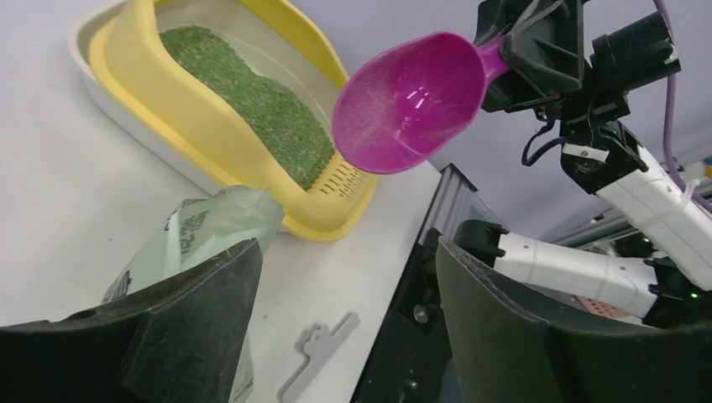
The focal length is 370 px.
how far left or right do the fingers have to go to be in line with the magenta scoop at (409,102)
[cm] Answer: Best guess: 3 centimeters right.
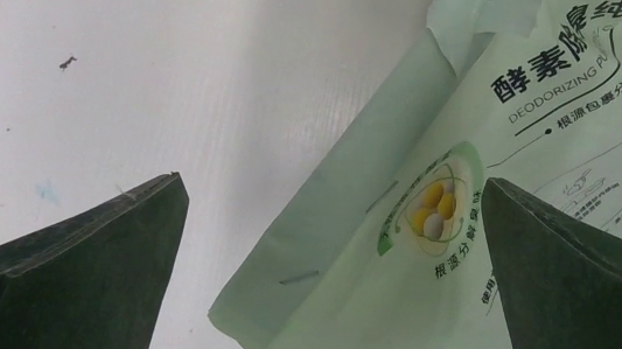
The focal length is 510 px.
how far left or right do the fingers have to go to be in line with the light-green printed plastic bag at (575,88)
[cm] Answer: Best guess: 8 centimeters right.
